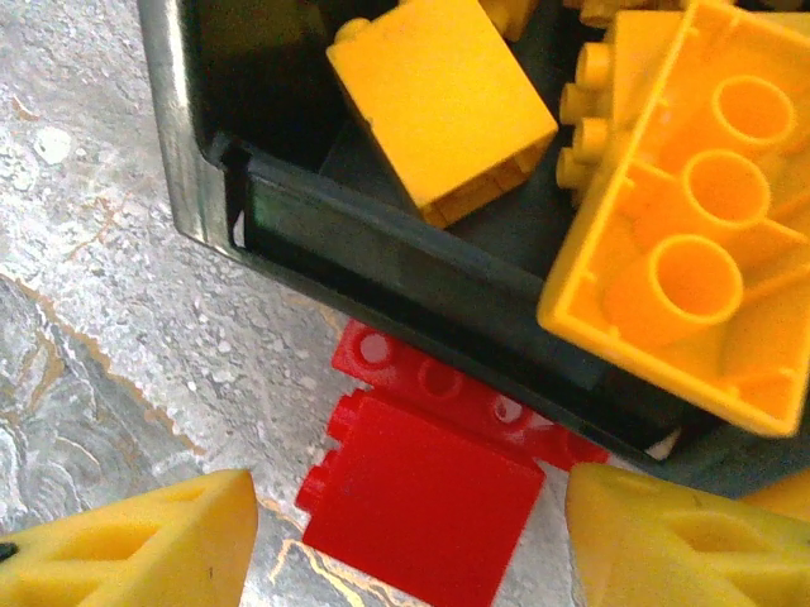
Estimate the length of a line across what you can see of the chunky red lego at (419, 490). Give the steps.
Real size ≈ 3.2 cm
Endpoints: (381, 579), (448, 424)
Size in pixels = √((448 - 381)² + (579 - 424)²) = 169 px
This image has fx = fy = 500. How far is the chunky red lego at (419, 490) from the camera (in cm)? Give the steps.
Depth = focal length × real size / size in pixels = 500 × 3.2 / 169 = 9.5 cm
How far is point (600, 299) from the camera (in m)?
0.068
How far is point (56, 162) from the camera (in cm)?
13.8
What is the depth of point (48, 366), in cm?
13.4
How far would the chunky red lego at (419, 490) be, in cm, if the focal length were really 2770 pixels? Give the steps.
Depth = focal length × real size / size in pixels = 2770 × 3.2 / 169 = 52.4 cm
